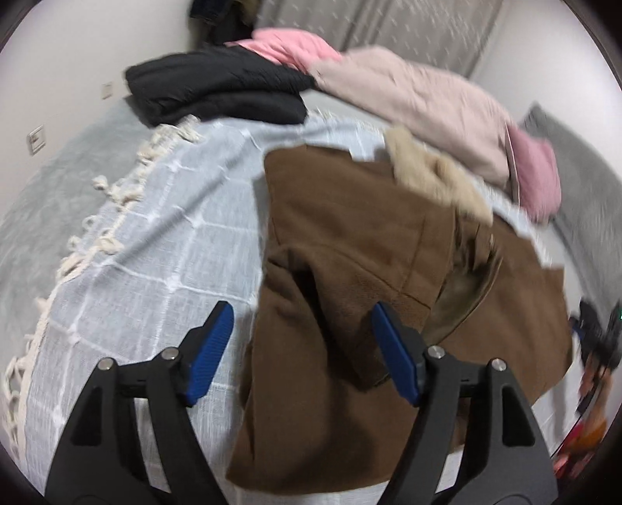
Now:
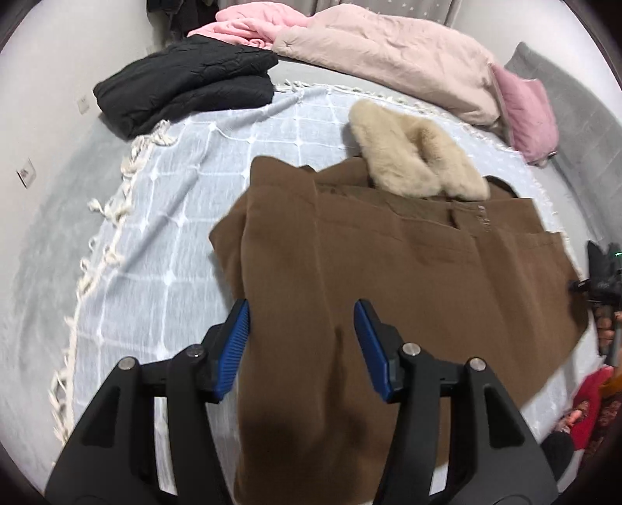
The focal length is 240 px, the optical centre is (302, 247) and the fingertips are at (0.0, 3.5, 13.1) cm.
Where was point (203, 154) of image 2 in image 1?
[233, 157]
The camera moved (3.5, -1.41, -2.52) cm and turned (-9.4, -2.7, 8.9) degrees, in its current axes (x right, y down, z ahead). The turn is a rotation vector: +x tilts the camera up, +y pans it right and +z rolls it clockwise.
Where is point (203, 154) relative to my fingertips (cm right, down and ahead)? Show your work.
Same point in image 1: (233, 157)
Lens distortion: too large to triangulate
Estimated depth ≈ 25.8 cm
Right of the camera ≈ -11.9 cm
Down from the camera ≈ -11.4 cm
From the fingertips = (right, down, depth) - fingertips = (-11.9, -11.4, 25.8) - (0.0, 3.5, 13.1) = (-11.9, -14.9, 12.7) cm
Is that point where the fingertips would close? no
